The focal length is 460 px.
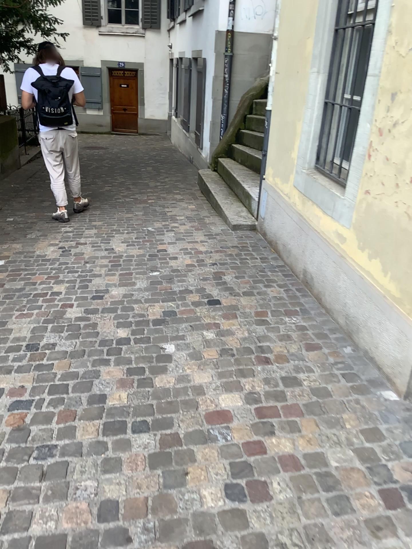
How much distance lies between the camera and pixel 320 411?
6.62 ft

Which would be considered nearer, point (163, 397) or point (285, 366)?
point (163, 397)

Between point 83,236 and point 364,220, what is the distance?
289cm

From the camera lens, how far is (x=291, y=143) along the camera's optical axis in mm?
3719

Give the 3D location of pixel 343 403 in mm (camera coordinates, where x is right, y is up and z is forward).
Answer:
(629, -614, 2072)

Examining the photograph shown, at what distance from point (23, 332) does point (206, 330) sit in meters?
1.08

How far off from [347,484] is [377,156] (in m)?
1.50

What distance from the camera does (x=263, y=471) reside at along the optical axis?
5.60ft

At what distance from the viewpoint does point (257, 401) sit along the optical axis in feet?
6.85

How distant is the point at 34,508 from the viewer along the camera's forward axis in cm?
155

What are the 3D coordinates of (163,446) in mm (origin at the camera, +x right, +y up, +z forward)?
(-170, -720, 1843)

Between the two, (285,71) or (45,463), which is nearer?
(45,463)

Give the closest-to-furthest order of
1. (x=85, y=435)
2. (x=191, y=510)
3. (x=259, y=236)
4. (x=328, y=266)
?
1. (x=191, y=510)
2. (x=85, y=435)
3. (x=328, y=266)
4. (x=259, y=236)

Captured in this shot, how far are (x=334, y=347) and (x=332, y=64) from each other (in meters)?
1.87

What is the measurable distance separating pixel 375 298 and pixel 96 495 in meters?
1.55

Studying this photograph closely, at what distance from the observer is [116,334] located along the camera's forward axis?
2672 millimetres

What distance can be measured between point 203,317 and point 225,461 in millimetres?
1183

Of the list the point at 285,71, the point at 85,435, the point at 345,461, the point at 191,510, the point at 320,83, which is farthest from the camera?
the point at 285,71

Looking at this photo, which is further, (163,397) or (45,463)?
(163,397)

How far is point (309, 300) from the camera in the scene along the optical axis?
3.09m

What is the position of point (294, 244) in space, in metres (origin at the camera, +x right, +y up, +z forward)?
(0.68, 0.18, 3.49)

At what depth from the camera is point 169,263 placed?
3.71m

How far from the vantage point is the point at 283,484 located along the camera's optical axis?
165 cm
